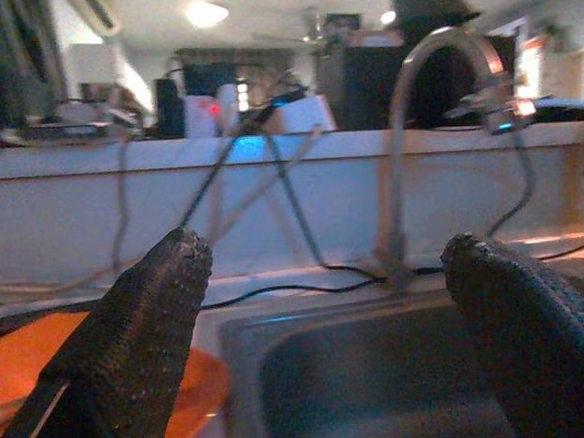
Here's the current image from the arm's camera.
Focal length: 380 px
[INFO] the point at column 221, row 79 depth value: 20in.
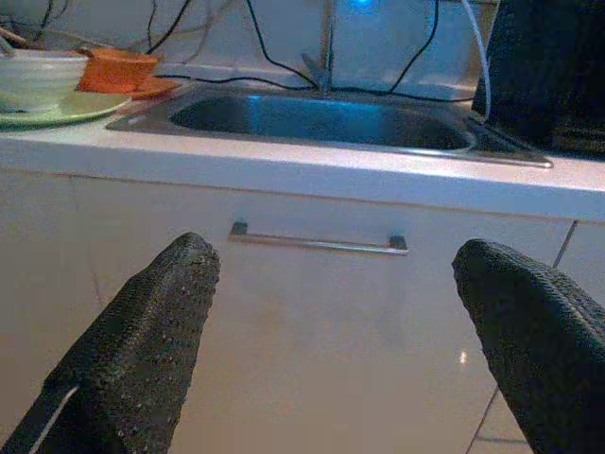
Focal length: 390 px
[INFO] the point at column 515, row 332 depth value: 3in.
